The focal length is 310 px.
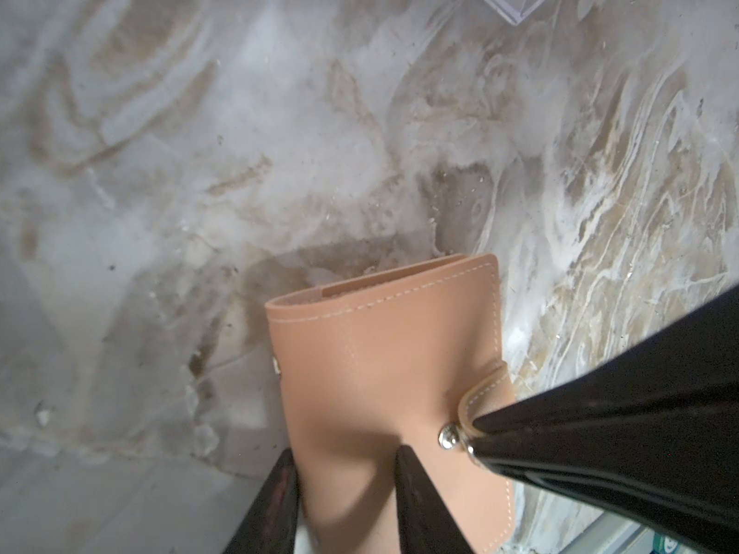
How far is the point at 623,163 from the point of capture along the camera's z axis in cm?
16.5

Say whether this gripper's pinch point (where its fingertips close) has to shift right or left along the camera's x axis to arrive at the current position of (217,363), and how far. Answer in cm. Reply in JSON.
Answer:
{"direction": "left", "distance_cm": 3.4}

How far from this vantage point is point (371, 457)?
86 mm

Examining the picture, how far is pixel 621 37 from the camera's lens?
155 millimetres

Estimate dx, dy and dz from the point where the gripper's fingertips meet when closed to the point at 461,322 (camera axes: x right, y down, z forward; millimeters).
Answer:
(36, -42, 7)

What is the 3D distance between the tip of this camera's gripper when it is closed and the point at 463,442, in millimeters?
41

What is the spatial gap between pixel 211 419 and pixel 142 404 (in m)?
0.02

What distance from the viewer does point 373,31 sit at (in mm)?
97

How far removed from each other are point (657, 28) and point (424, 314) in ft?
0.62

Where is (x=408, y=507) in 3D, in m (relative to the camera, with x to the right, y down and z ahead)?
(0.009, 0.051, 0.072)

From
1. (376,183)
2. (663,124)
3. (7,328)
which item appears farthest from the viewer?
(663,124)

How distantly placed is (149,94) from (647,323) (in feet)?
0.82

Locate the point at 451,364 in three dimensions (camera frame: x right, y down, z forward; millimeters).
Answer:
(25, 26, 98)

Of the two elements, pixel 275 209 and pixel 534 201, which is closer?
pixel 275 209

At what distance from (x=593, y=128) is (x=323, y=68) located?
0.13 m

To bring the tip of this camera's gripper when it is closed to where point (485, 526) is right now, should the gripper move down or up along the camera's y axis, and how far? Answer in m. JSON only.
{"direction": "down", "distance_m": 0.030}

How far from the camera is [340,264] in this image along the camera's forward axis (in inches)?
3.83

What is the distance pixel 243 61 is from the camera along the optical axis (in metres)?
0.08

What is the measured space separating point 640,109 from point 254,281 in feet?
0.65

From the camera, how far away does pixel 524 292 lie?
0.14 m

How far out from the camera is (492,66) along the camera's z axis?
0.12 m

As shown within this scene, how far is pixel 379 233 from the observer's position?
10.3 cm

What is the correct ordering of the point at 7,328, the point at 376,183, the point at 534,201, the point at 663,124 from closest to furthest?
the point at 7,328 → the point at 376,183 → the point at 534,201 → the point at 663,124

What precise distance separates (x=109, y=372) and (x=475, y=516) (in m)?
0.12

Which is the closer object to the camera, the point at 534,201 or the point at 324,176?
the point at 324,176

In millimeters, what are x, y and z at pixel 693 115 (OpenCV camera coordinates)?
(178, -83, 192)
